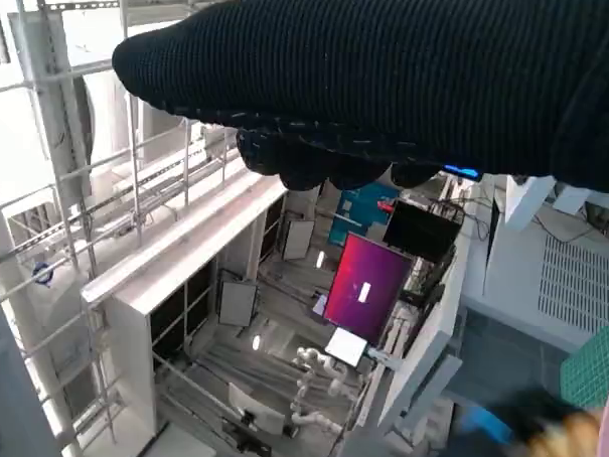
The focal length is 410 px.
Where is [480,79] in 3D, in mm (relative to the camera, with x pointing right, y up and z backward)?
(23, 20, -53)

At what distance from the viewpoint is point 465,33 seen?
53 millimetres

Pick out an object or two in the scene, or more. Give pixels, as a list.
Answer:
- magenta screen (367,288)

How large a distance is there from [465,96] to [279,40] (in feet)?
0.09

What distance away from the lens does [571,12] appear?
0.05 metres

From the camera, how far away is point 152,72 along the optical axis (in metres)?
0.07

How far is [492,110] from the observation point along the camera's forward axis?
0.05 metres

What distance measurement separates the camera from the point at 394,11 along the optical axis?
0.06m

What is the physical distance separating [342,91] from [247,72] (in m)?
0.02

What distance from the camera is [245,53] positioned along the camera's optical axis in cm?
6.4

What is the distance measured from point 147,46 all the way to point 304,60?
3.3 centimetres

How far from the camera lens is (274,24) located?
0.06 m

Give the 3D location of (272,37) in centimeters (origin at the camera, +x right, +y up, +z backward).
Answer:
(-0.5, 2.9, -6.2)

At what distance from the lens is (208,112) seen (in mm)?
73

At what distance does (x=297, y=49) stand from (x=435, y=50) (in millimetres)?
20
